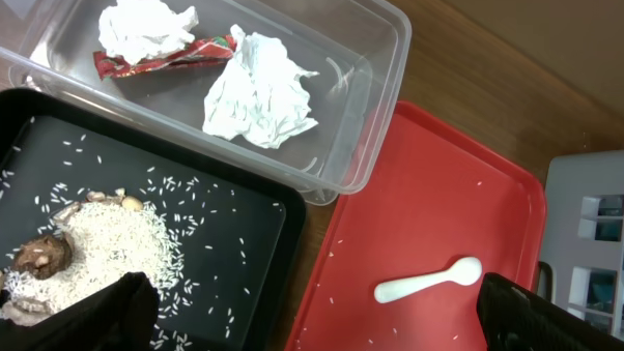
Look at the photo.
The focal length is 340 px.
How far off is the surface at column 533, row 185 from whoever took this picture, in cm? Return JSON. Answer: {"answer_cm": 46.3}
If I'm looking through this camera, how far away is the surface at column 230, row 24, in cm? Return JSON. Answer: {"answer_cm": 36.2}
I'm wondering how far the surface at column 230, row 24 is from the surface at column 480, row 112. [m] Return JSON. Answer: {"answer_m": 0.351}
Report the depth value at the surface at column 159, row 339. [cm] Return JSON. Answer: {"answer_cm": 30.4}
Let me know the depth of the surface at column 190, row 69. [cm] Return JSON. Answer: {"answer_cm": 34.3}
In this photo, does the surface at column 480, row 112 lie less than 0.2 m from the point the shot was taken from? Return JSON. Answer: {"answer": false}
